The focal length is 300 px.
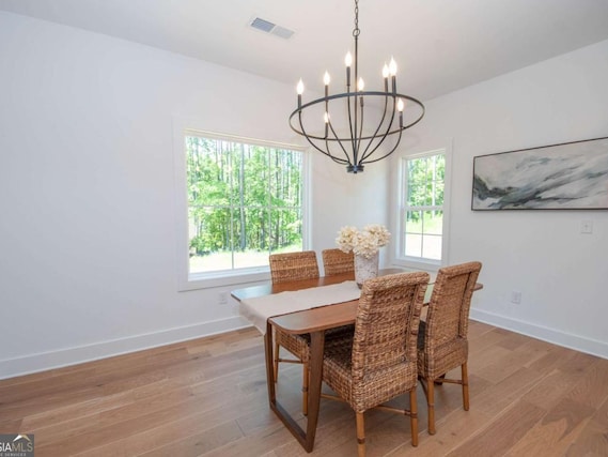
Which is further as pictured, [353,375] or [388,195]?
[388,195]

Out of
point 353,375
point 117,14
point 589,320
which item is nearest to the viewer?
point 353,375

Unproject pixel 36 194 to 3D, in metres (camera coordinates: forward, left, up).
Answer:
(2.36, 2.07, 0.26)

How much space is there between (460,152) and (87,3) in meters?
3.75

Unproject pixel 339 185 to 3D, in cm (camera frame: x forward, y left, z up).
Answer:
(395, -47, 56)

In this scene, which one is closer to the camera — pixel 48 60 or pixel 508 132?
pixel 48 60

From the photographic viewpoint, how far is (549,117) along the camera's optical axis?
285 centimetres

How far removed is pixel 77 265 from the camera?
253 cm

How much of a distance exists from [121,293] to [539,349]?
3.84m

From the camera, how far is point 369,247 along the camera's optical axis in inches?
80.4

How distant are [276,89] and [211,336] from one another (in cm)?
276

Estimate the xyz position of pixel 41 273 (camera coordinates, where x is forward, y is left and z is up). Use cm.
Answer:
(241, 207, -36)

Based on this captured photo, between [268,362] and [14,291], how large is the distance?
207 centimetres

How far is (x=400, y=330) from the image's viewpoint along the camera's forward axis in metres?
1.56

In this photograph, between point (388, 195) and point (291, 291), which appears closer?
point (291, 291)

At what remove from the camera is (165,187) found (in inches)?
112

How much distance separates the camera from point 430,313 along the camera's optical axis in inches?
65.0

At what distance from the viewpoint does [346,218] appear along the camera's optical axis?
403 centimetres

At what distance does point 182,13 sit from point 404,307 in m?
2.54

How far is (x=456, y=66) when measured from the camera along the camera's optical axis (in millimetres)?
3009

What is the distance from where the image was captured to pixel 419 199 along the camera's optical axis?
4.18 m

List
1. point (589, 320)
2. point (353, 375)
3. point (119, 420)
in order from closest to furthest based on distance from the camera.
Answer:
point (353, 375) < point (119, 420) < point (589, 320)

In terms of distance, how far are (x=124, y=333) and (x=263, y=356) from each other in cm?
128
